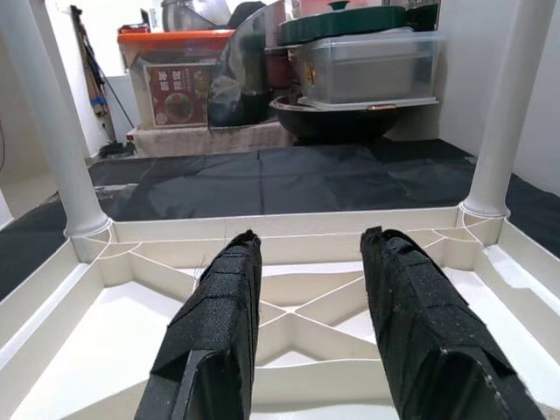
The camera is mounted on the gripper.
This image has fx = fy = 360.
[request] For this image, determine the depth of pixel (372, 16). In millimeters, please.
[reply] Approximately 794 millimeters.
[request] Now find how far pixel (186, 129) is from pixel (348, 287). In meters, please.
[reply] Approximately 0.99 meters.
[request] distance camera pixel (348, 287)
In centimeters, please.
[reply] Approximately 31 centimeters.
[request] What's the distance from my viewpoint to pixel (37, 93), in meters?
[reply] Approximately 0.36 meters.
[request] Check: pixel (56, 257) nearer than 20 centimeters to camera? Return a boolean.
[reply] False
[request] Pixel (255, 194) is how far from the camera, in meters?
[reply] Approximately 0.60 meters.
